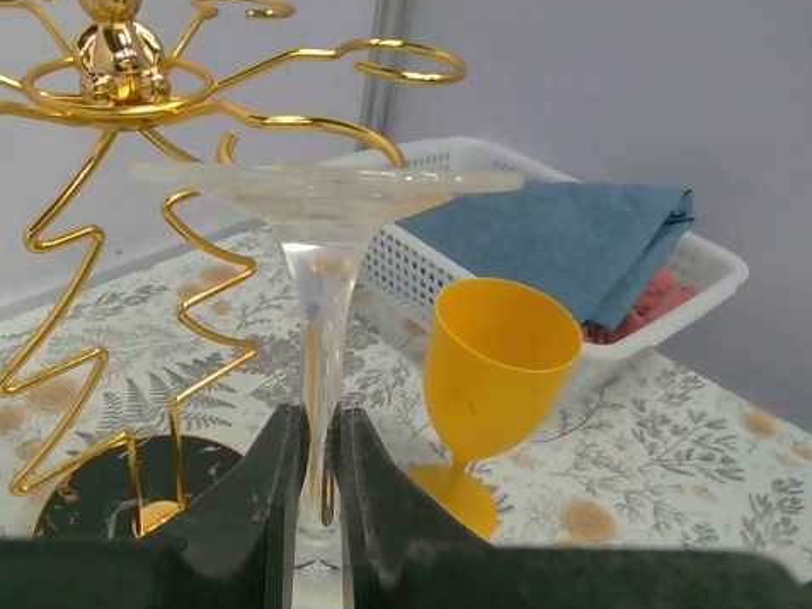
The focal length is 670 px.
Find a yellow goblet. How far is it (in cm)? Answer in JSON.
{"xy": [506, 346], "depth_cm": 40.9}
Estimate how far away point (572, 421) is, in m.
0.555
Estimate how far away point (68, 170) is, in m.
0.593
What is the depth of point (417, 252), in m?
0.546
